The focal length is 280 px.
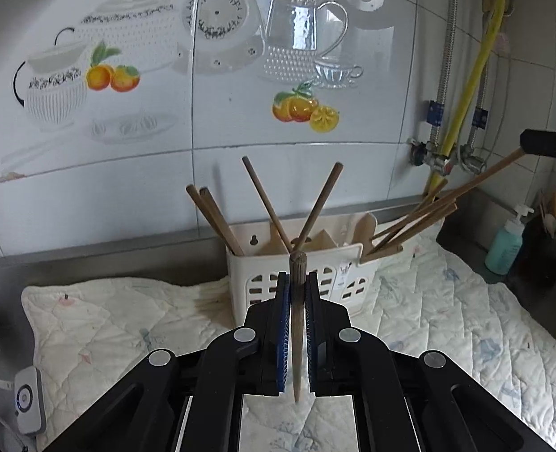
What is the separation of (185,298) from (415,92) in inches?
18.84

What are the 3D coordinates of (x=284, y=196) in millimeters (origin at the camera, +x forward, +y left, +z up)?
(391, -9, 42)

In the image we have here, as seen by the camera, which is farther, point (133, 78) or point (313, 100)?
point (313, 100)

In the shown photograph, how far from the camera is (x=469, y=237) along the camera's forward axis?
0.591 metres

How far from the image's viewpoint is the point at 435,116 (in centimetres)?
38.0

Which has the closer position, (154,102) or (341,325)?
(341,325)

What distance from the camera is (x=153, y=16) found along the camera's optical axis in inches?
8.23

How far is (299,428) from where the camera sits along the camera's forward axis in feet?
0.777

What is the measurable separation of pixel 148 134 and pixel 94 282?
201mm

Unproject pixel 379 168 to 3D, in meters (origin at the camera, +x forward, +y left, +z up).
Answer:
(0.433, -0.168, 0.095)

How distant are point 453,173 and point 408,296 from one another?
0.312m

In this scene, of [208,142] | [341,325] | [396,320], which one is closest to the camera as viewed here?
[341,325]

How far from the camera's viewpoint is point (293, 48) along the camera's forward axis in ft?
0.935

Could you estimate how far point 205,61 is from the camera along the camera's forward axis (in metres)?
0.260

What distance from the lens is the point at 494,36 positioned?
0.270 meters

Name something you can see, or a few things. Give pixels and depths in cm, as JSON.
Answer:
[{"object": "white utensil caddy", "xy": [330, 261], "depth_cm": 30.0}, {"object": "quilted mat", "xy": [453, 324], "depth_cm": 35.2}]

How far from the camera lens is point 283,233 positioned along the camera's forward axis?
326 mm

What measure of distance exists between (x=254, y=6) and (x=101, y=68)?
0.186 metres
